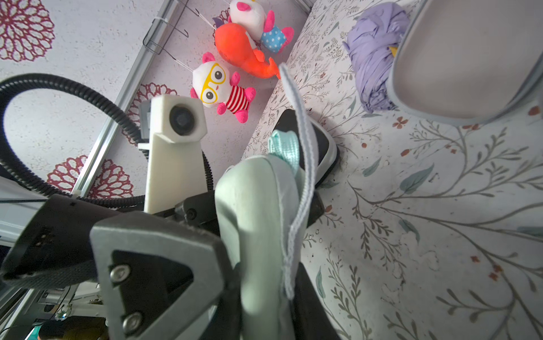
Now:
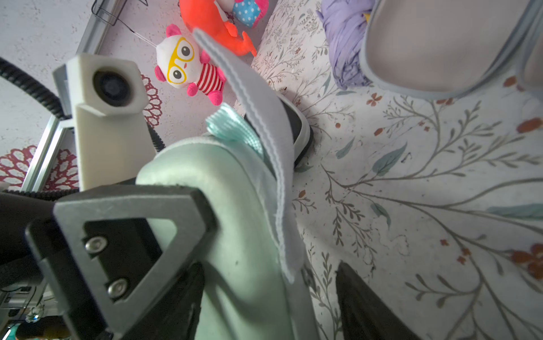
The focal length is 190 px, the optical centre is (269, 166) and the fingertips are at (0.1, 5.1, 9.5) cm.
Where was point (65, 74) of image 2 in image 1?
[149, 107]
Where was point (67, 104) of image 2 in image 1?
[145, 131]
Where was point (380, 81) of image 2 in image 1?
[406, 107]
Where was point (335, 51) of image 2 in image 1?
[362, 79]
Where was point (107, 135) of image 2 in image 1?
[172, 159]
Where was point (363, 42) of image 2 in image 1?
[390, 72]
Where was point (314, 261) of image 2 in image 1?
[342, 273]
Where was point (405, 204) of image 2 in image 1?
[434, 222]
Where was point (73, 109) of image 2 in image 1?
[151, 136]
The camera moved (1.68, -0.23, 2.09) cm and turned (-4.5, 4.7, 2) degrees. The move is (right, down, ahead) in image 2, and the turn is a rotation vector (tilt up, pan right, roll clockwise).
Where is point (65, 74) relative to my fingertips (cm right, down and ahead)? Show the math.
In image 1: (149, 107)
Lens distortion: small
Corrected for the turn = (149, 107) rotated by (4.5, -4.7, -2) degrees = (120, 91)
Shift in x = 120 - 65 = 55 px
Pixels from centre = 120 - 269 = -149 px
Depth = (focal length · move right - pixels from centre · move ahead) / shift = (190 · 1.68 - (-149) · 2.09) / 55 = (319.2 - (-311.41)) / 55 = 630.61 / 55 = 11.5 cm
Right of the camera ≈ -12.4 cm
Down from the camera ≈ -5.2 cm
From the fingertips = (right, down, depth) - fingertips = (-12.4, -5.2, 11.5) - (0.1, 5.1, 9.5) = (-12.5, -10.3, 2.0) cm
Between the fingers? no
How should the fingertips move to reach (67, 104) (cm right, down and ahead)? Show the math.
In image 1: (145, 131)
Lens distortion: small
Corrected for the turn = (145, 131) rotated by (4.5, -4.7, -2) degrees = (117, 118)
Shift in x = 117 - 67 = 50 px
Pixels from centre = 117 - 269 = -152 px
Depth = (focal length · move right - pixels from centre · move ahead) / shift = (190 · 1.68 - (-152) · 2.09) / 50 = (319.2 - (-317.68)) / 50 = 636.88 / 50 = 12.7 cm
Right of the camera ≈ -13.6 cm
Down from the camera ≈ -3.8 cm
From the fingertips = (right, down, depth) - fingertips = (-13.6, -3.8, 12.7) - (0.1, 5.1, 9.5) = (-13.7, -8.9, 3.2) cm
Between the fingers? no
